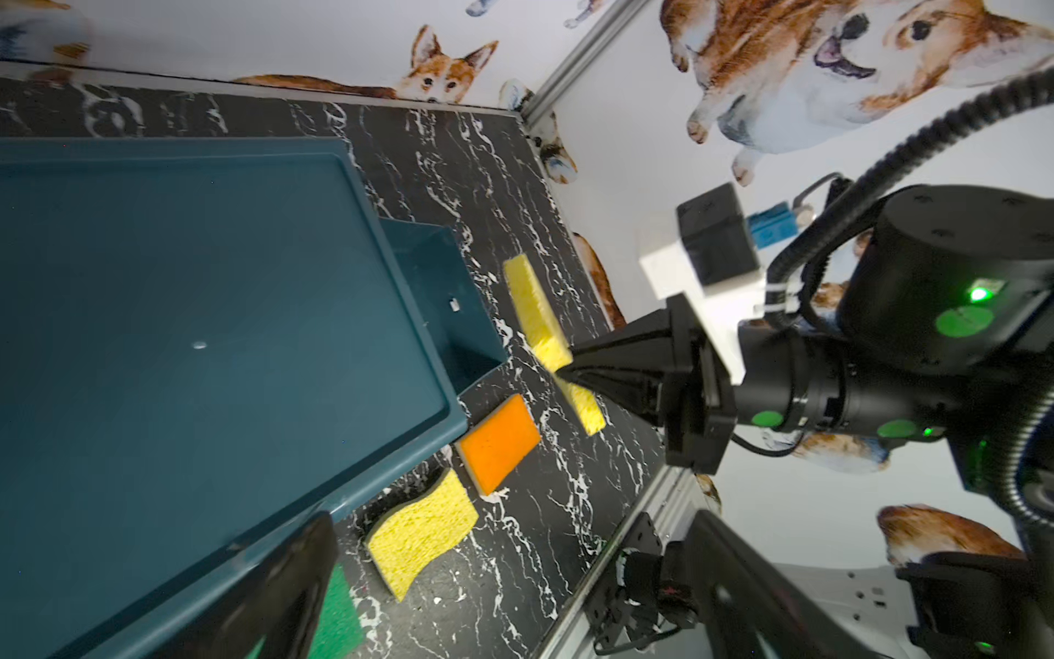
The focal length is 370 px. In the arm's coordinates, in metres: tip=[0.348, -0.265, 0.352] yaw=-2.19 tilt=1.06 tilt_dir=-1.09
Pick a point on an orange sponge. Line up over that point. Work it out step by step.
Orange sponge: pixel (492, 449)
Going straight down, the gripper lands at: (365, 516)
Error right in the image ≈ 0.214 m
Error up in the image ≈ 0.060 m
Image right, in the arm's axes = (cos(yaw), sin(yaw)) = (cos(-2.19), sin(-2.19)) = (-0.580, -0.814)
Image up, in the arm's axes = (-sin(yaw), cos(yaw)) = (0.814, -0.580)
Move = error right × image right + error up × image up = 0.214 × (-0.580, -0.814) + 0.060 × (0.814, -0.580) = (-0.075, -0.209) m
Goal = tip + move = (0.348, -0.265) + (-0.075, -0.209) = (0.273, -0.474) m
Distance to move = √((-0.075)² + (-0.209)²) = 0.222 m
Lined up already (within 0.02 m)? 0.222 ≥ 0.02, so no
